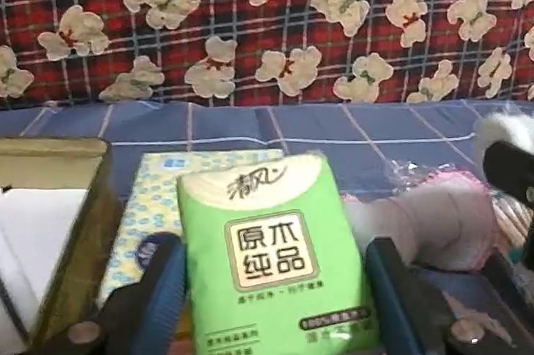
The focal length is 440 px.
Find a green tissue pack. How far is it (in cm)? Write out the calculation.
Position in the image: (278, 282)
Edge pixels: (189, 291), (361, 261)
Apparent span = sqrt((361 - 189)^2 + (291 - 261)^2) = 175 px
Physical span ≈ 4.6 cm
Distance from the camera = focal length * physical span / apparent span = 440 * 4.6 / 175 = 11.6 cm
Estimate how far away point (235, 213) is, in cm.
12.1
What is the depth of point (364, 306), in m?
0.101
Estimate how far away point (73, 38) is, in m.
0.418
